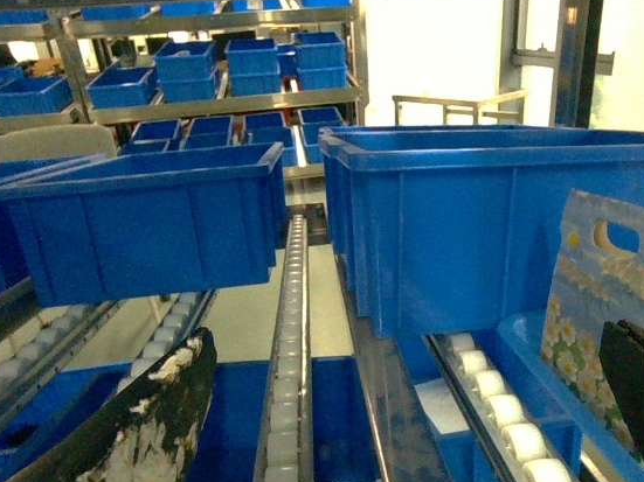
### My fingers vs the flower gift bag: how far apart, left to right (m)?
0.152 metres right

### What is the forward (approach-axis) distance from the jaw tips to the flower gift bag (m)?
Approx. 0.167 metres

